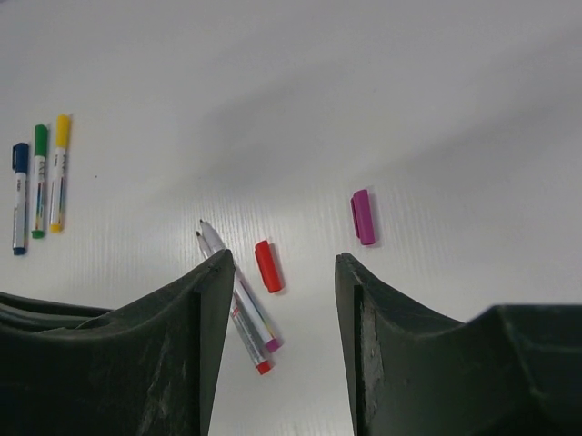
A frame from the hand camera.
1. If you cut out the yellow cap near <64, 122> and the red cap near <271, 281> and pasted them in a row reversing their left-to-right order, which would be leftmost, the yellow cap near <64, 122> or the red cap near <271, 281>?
the red cap
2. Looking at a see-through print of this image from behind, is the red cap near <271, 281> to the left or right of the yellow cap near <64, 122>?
left
